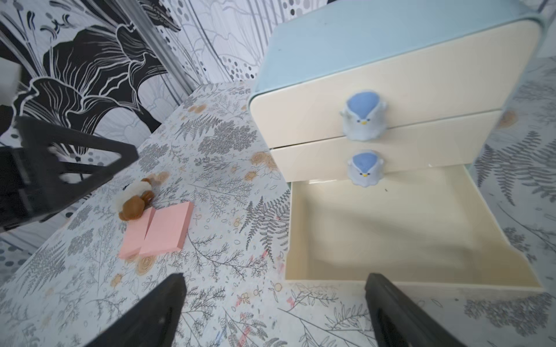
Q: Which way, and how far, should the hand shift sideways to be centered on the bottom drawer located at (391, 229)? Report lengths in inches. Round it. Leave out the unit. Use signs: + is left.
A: -5
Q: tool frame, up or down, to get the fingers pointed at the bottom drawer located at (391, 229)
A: down
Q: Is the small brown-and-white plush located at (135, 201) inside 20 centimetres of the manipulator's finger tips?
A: No
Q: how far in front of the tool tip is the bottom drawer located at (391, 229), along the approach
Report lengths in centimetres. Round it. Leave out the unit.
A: 10
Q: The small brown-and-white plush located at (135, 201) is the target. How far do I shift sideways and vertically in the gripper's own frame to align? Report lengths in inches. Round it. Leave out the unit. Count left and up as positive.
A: [11, -5]
